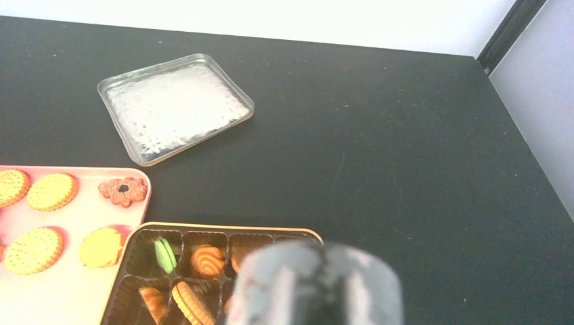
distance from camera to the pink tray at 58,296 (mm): 277
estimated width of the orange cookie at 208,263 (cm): 3.3
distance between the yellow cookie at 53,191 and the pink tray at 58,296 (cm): 12.0
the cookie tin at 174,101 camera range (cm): 44.1
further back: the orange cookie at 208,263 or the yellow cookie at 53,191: yellow cookie
